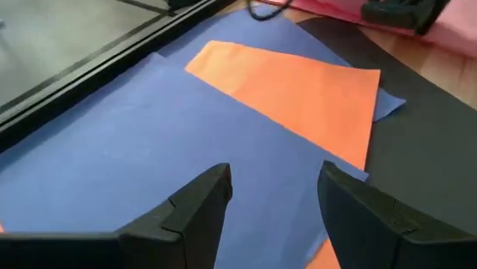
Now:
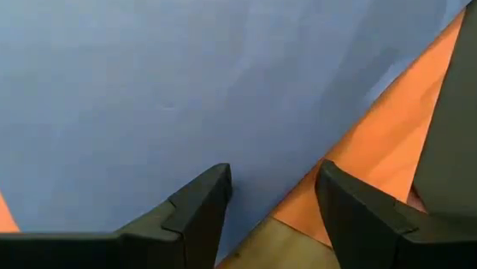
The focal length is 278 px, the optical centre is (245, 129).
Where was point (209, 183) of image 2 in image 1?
on the gripper
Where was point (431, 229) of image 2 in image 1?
on the gripper
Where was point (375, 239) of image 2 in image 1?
on the gripper
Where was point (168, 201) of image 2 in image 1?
on the gripper
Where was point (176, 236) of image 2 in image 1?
on the gripper
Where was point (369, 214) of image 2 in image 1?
on the gripper
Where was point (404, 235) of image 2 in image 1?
on the gripper
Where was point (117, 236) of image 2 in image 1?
on the gripper
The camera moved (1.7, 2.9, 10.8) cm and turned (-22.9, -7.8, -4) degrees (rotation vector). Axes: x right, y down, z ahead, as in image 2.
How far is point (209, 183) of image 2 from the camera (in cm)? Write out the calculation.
Same point in image 1: it moves with the camera, so can't triangulate
Depth ≈ 8.5 cm
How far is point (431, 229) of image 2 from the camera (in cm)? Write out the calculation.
Same point in image 1: it moves with the camera, so can't triangulate
Depth ≈ 5.9 cm
